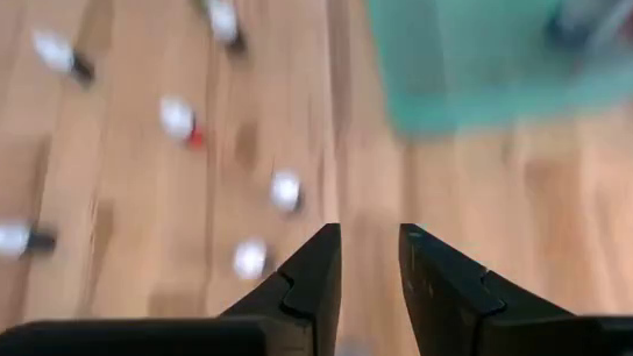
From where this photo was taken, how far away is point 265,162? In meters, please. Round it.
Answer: Maybe 0.28 meters.
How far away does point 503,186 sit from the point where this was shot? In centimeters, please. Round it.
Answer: About 25 centimeters.
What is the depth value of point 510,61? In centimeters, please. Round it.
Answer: About 28 centimeters from the camera.
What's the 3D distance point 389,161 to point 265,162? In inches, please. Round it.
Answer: 3 inches
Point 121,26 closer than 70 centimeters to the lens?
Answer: yes
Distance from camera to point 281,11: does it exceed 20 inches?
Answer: no
